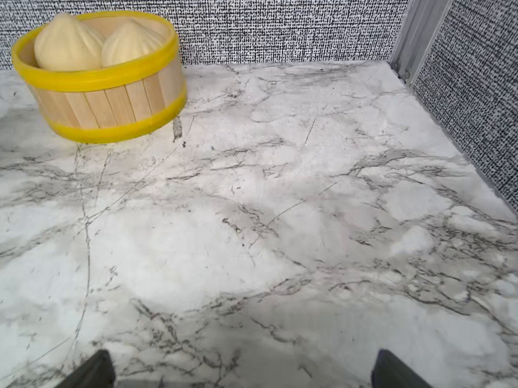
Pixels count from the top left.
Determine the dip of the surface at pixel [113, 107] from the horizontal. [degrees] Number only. 90
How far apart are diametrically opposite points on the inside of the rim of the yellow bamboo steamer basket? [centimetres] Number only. 15.0
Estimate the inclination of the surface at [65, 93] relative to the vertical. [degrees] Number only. 1
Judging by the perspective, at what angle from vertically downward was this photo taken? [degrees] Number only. 45
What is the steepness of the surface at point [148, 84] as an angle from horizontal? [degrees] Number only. 89
